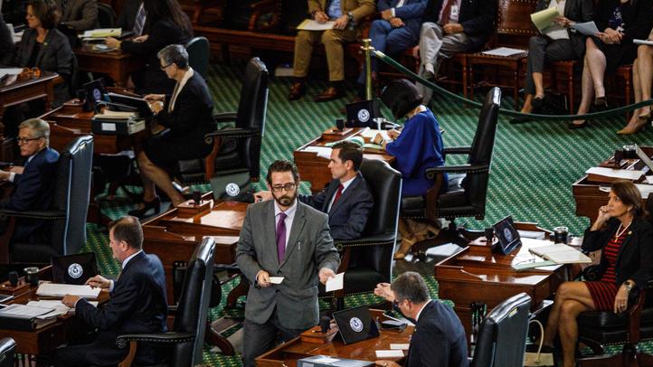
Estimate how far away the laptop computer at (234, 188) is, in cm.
1746.9
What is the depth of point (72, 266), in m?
15.187
